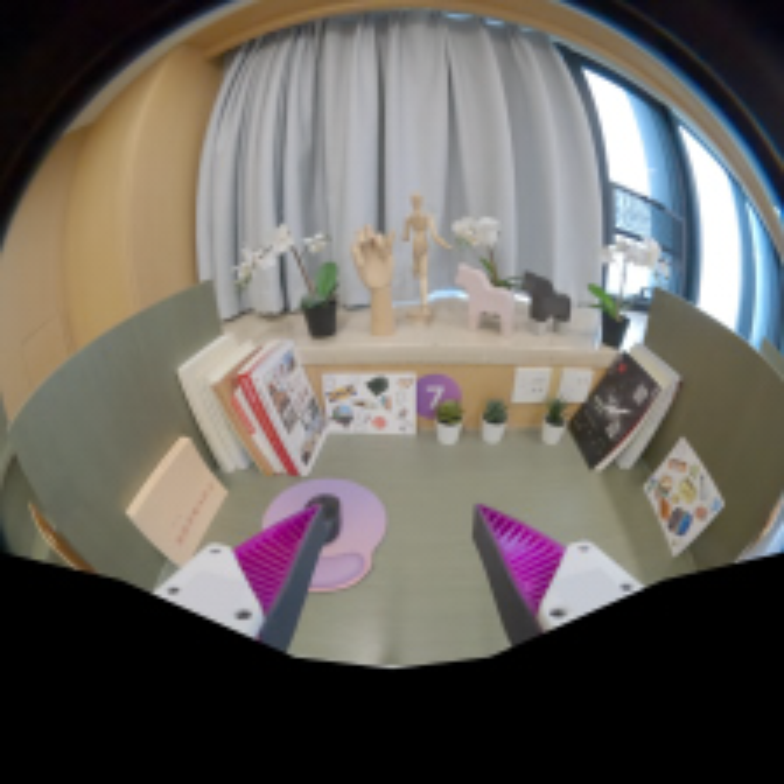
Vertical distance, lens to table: 45.5 centimetres.
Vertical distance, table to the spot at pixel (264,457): 5.2 centimetres.
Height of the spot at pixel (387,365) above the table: 16.7 centimetres.
